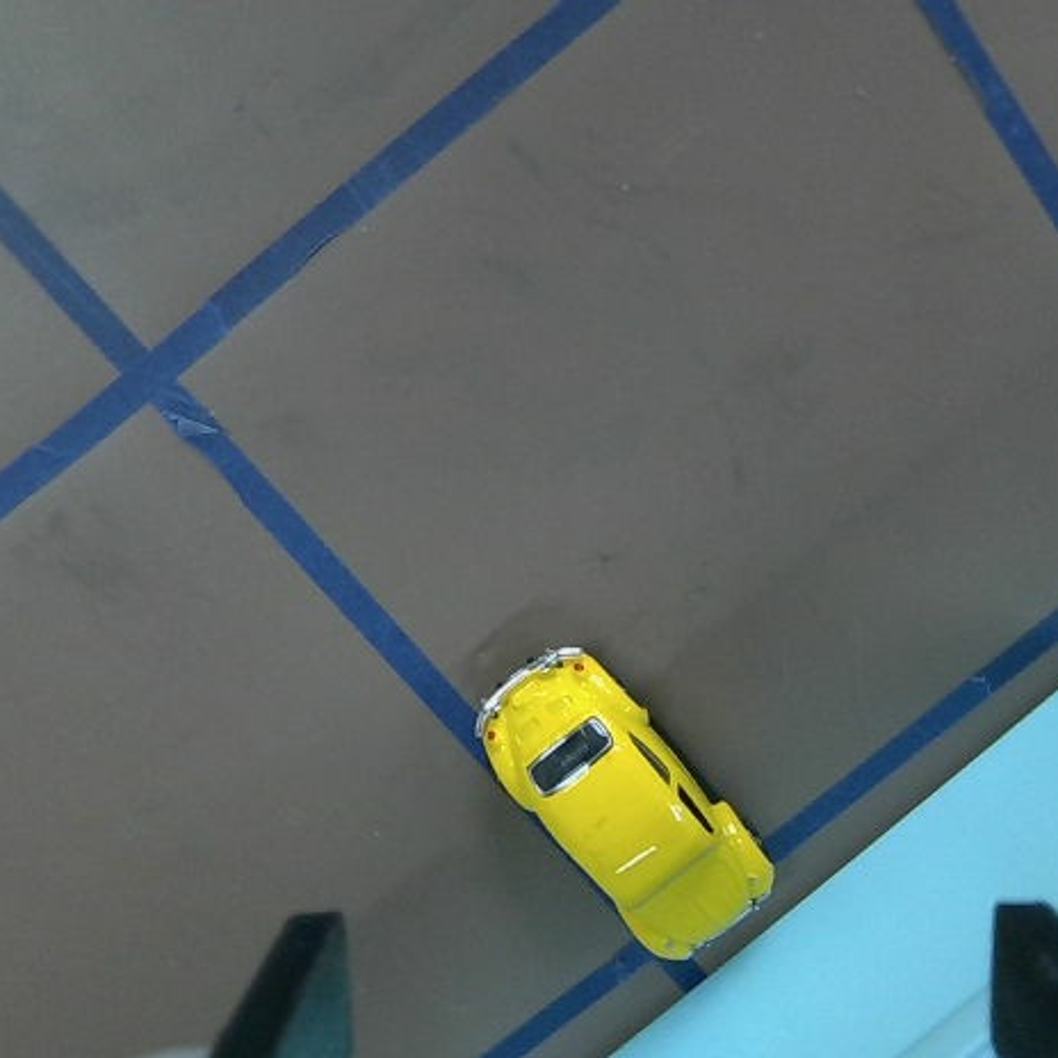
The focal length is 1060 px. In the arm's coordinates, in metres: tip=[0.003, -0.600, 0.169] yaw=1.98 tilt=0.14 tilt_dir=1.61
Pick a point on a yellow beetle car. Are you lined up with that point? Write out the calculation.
Yellow beetle car: at (575, 751)
Going straight down, the gripper lands at: (552, 651)
Error right in the picture ≈ 0.003 m
Error up in the picture ≈ -0.022 m
Picture right, in the arm's axes = (cos(yaw), sin(yaw)) = (cos(1.98), sin(1.98)) = (-0.398, 0.917)
Picture up, in the arm's axes = (-sin(yaw), cos(yaw)) = (-0.917, -0.398)
Move = error right × picture right + error up × picture up = 0.003 × (-0.398, 0.917) + (-0.022) × (-0.917, -0.398) = (0.019, 0.012) m
Goal = tip + move = (0.003, -0.600) + (0.019, 0.012) = (0.022, -0.588) m
Distance to move = √(0.019² + 0.012²) = 0.022 m
Lined up (within 0.02 m)? 0.022 ≥ 0.02, so no
